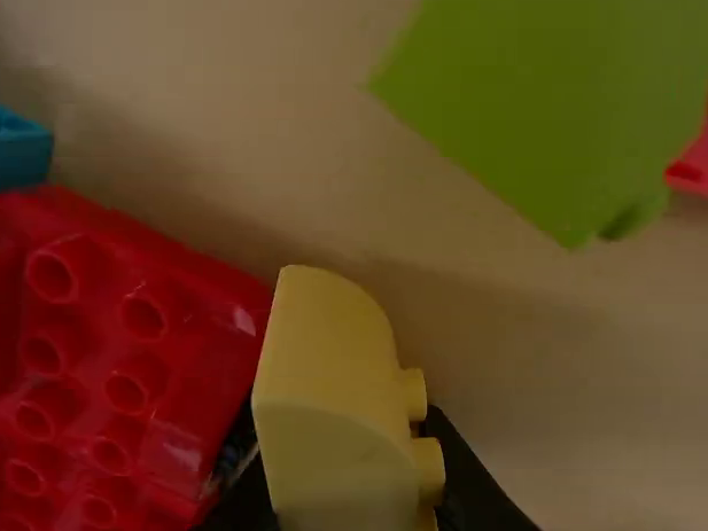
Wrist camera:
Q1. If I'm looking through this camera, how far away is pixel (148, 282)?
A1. 78 millimeters

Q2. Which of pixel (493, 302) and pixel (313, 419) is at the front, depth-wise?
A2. pixel (313, 419)

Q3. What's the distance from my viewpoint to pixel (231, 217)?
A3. 90 millimeters

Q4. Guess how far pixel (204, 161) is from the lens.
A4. 87 millimeters

